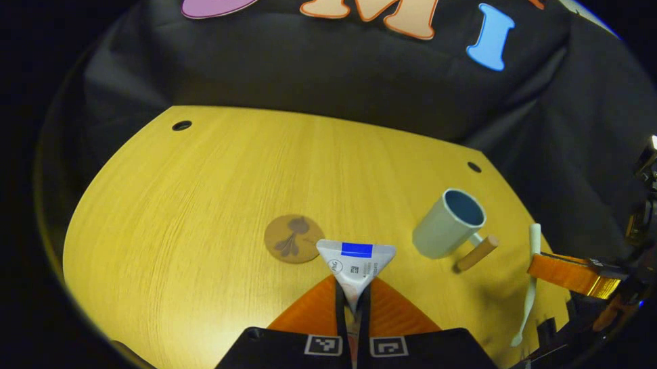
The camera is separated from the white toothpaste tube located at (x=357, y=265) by 0.123 metres.
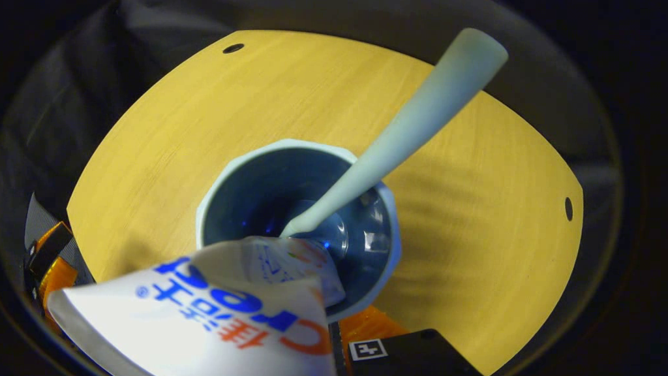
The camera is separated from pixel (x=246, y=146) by 0.248 metres.
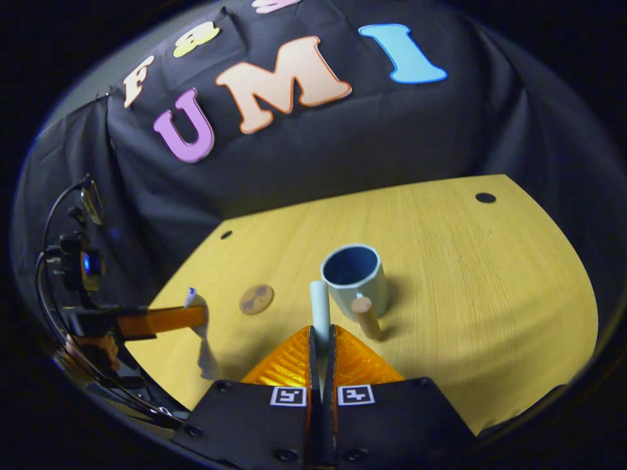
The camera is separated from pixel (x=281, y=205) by 0.765 metres.
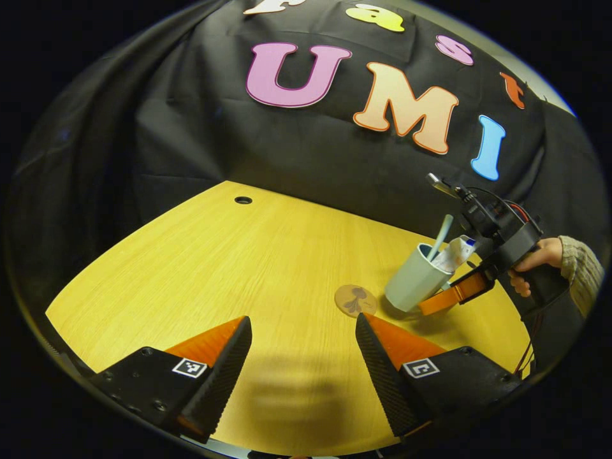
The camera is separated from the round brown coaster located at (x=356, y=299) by 0.339 metres.
